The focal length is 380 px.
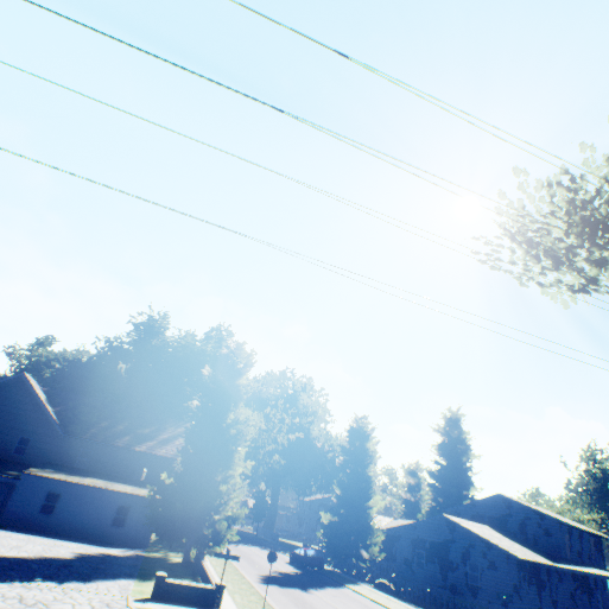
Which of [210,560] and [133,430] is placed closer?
[210,560]

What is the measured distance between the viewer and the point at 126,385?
42.9 m

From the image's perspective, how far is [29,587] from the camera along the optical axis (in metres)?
13.0

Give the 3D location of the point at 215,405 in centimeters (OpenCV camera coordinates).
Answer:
(-687, 794, 2833)

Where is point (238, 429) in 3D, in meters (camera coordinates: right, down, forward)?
(-4.95, 9.39, 27.18)

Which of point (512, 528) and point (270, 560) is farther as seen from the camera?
point (512, 528)

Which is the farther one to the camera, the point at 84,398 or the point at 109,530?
the point at 84,398

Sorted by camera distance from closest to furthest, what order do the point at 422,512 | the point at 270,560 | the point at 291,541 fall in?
the point at 270,560 < the point at 422,512 < the point at 291,541

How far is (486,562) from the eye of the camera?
28.3 metres

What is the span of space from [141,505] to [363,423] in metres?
24.8

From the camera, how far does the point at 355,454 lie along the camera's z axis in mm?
40625

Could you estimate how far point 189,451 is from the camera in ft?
84.2

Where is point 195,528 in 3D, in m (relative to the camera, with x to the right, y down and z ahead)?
(-7.04, 14.53, 23.06)

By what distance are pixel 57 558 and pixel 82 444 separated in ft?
52.7

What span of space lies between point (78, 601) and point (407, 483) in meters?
66.0

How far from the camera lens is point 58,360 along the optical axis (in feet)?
164

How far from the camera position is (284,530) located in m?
72.7

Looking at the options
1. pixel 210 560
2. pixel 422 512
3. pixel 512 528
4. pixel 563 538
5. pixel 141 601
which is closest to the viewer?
pixel 141 601

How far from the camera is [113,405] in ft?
128

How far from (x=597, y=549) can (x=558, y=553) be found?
8869mm

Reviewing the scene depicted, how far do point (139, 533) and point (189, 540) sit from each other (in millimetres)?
5836

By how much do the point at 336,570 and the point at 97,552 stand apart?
24375 millimetres

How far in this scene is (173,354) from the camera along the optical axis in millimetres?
51387
